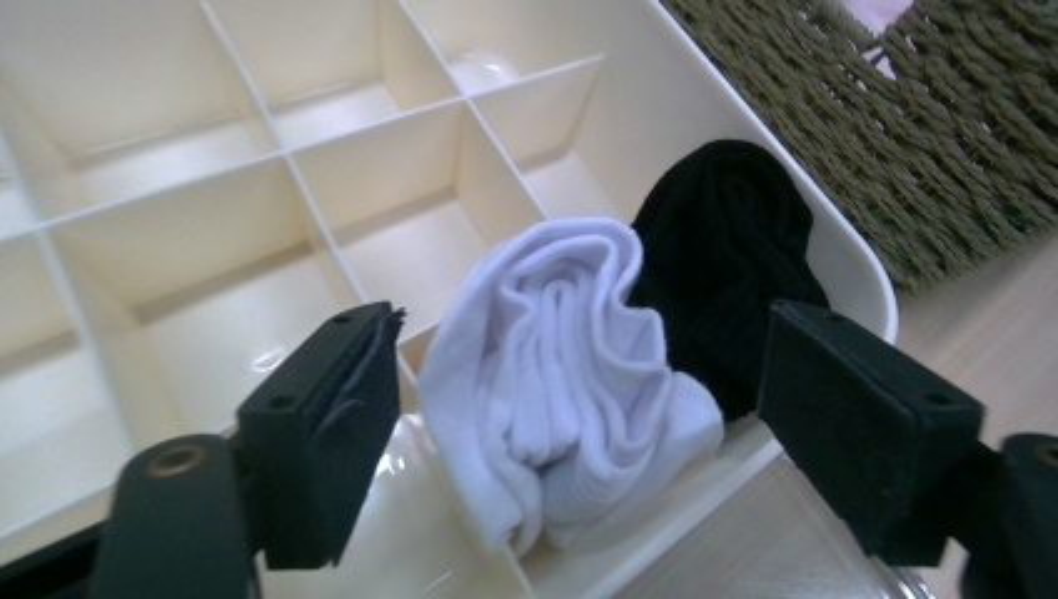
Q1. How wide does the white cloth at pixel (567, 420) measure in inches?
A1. 2.2 inches, roughly.

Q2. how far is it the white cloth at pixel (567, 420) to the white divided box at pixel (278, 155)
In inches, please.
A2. Estimated: 4.1 inches.

